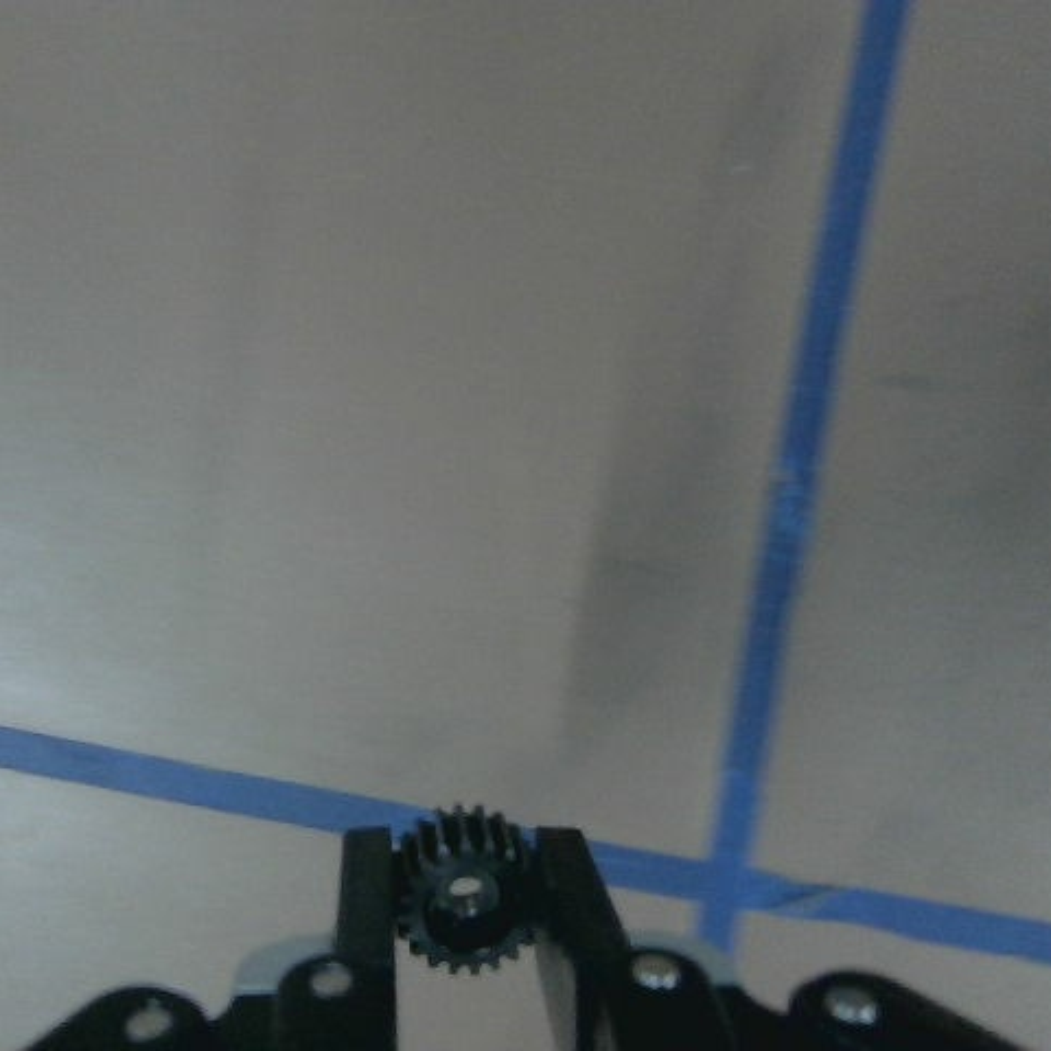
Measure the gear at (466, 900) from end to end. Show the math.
Actual size ≈ 2.1 cm
Edge pixels: (466, 813), (466, 966)
Size in pixels = 966 - 813 = 153 px
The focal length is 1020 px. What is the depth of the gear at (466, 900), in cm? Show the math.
Depth = focal length × actual size / size in pixels = 1020 × 2.1 / 153 = 14.0 cm
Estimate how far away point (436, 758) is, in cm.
22.9
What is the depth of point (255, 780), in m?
0.231
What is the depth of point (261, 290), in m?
0.221
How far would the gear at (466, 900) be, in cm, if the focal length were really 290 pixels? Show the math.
Depth = focal length × actual size / size in pixels = 290 × 2.1 / 153 = 4.0 cm
